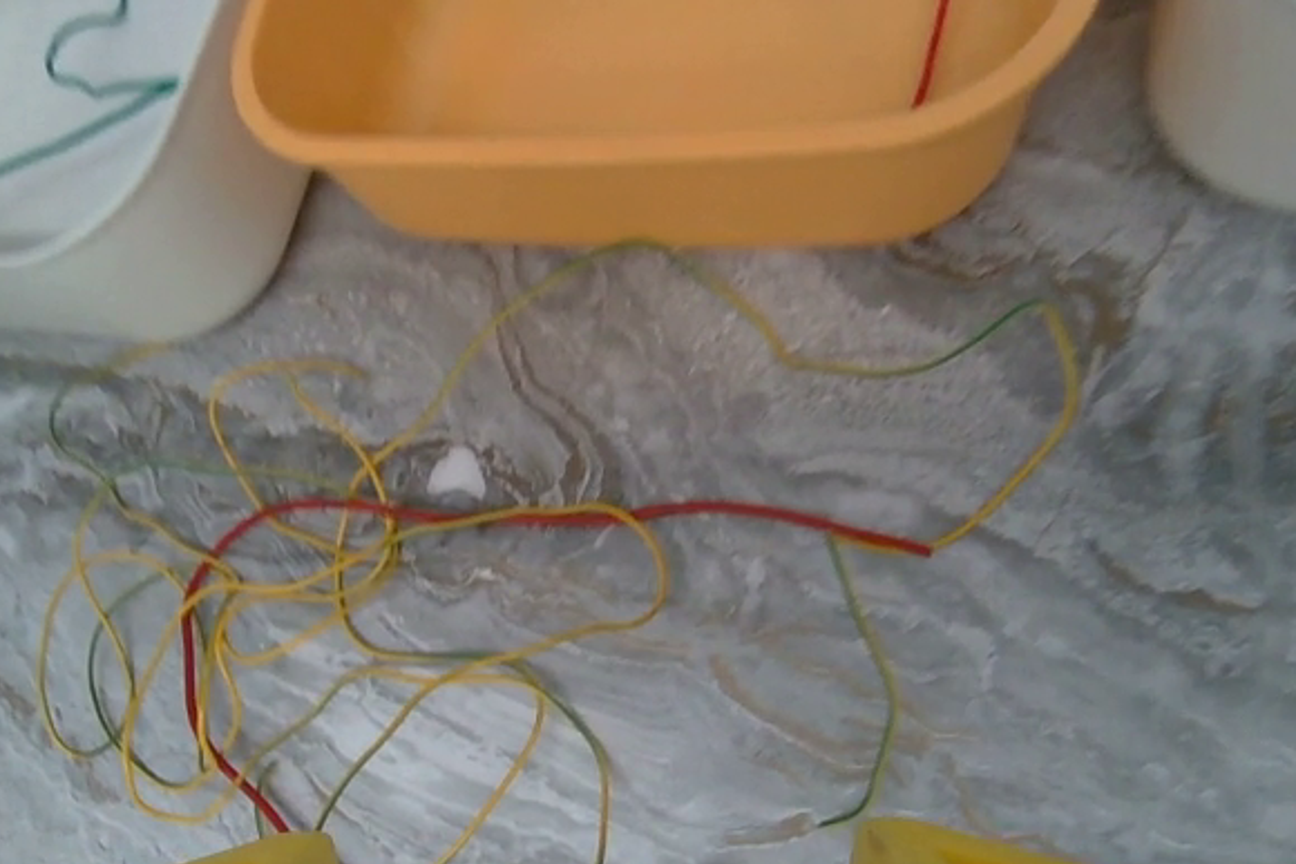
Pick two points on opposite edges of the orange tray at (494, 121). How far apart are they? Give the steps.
True size ≈ 21.7 cm
Opposite edges: (246, 122), (1020, 122)
Apparent size = 1020 − 246 = 774 px
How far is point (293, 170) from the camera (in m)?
0.325
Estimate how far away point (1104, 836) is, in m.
0.209
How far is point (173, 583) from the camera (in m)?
0.316
